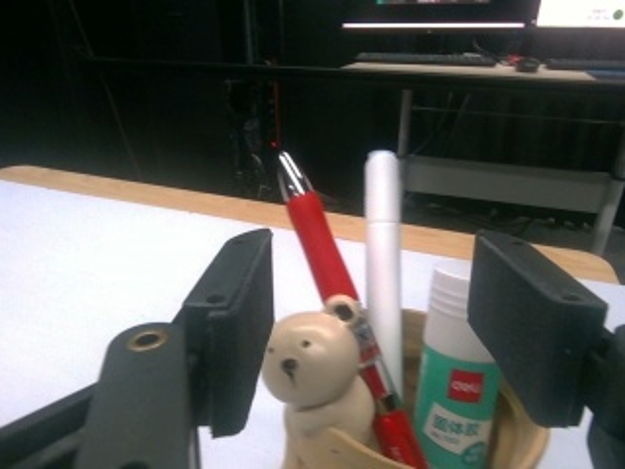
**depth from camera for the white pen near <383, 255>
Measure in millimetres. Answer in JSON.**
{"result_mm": 148}

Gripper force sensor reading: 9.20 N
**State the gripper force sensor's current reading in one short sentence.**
The gripper force sensor reads 9.20 N.

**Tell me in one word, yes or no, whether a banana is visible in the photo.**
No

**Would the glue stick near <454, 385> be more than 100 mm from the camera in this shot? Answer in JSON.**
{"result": true}

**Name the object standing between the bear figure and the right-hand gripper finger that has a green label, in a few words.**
A glue stick

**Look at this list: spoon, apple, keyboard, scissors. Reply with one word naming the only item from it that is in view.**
Keyboard

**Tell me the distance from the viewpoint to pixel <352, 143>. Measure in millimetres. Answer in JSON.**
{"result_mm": 1845}

